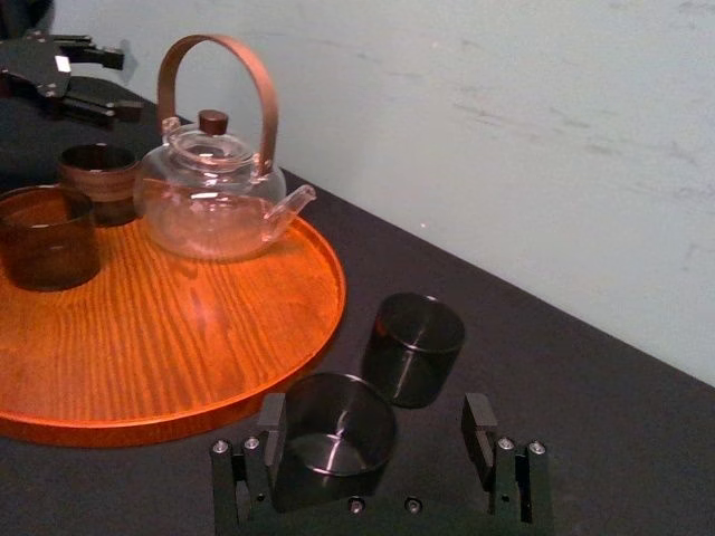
### Please report the distance between the lens and the spot at column 426, row 479.
27.5 cm

### What's the distance from my viewpoint to the tray seen at column 168, row 334? (Use "skip" if it's out of view.)
32.8 cm

### what is distance of the spot at column 399, row 131 to the camera
53.8 cm

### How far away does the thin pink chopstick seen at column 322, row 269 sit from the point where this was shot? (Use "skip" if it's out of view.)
skip

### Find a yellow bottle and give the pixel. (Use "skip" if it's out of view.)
skip

